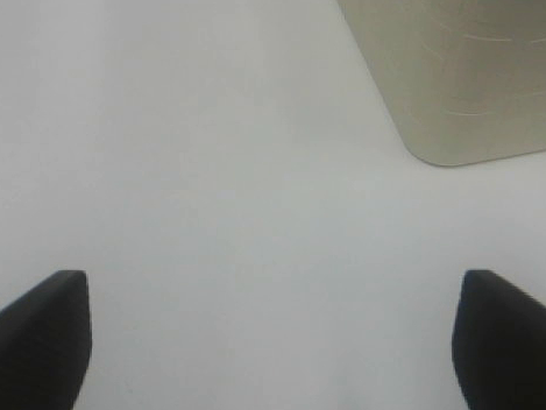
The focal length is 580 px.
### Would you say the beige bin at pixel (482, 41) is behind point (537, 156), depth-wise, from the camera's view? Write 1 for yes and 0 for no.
0

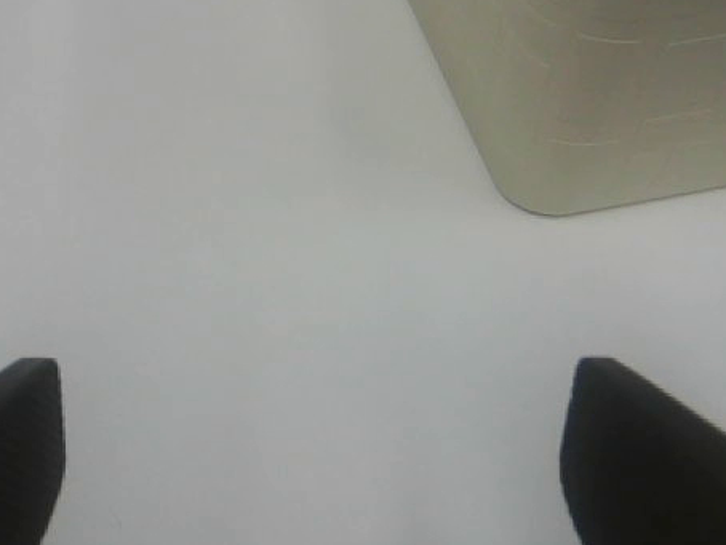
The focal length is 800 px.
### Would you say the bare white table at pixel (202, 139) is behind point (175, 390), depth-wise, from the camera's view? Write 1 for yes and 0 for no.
1

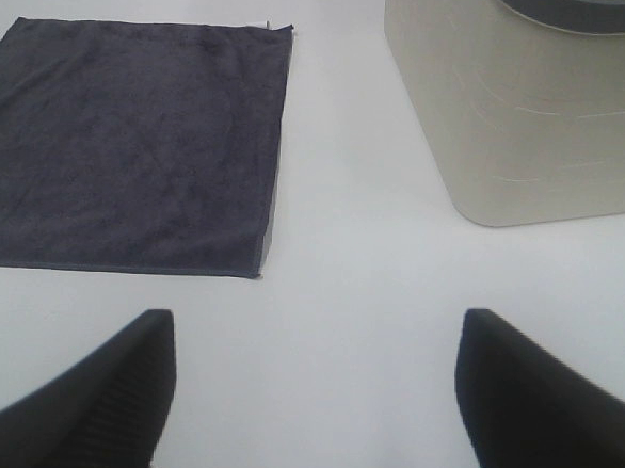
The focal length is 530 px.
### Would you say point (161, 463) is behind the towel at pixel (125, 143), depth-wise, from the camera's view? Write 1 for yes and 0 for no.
0

